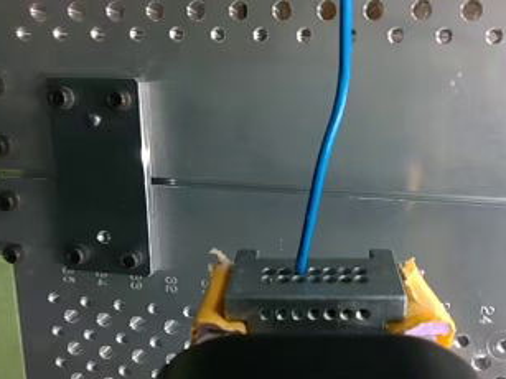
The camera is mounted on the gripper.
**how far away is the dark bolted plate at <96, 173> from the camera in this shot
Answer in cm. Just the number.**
25.1

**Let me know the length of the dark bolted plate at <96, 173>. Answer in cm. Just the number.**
9.8

